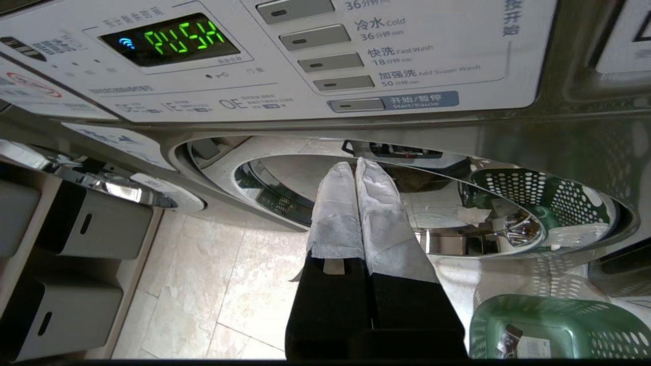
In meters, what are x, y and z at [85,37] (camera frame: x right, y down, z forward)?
(-0.110, -0.067, 0.150)

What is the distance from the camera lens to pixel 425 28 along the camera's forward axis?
0.349 feet

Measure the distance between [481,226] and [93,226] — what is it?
4.502ft

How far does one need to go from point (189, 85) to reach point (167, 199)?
0.868 m

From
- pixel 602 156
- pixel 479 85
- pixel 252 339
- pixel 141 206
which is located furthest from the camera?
pixel 141 206

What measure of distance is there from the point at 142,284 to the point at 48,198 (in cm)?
52.6

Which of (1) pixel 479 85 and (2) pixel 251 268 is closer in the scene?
(1) pixel 479 85

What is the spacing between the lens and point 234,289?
1.234m

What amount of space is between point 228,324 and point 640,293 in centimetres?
116.4

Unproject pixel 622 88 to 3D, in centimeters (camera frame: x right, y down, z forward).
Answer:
(11.2, -3.5, 12.2)

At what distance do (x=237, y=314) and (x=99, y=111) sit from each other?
43.22 inches

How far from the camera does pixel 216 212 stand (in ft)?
3.284

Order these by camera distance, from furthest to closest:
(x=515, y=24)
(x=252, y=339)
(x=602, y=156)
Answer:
(x=252, y=339)
(x=602, y=156)
(x=515, y=24)

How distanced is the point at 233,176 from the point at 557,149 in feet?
1.206

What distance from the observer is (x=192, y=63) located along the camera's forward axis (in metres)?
0.156

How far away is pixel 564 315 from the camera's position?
2.530ft

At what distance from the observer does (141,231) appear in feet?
4.742

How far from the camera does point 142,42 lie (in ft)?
0.483

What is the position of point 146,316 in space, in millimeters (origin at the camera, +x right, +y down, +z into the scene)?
(-759, 573, 1380)

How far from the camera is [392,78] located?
5.38 inches

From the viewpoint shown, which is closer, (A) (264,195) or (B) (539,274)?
(A) (264,195)

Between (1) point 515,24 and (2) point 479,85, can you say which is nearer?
(1) point 515,24

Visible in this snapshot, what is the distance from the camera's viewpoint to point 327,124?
0.193 m
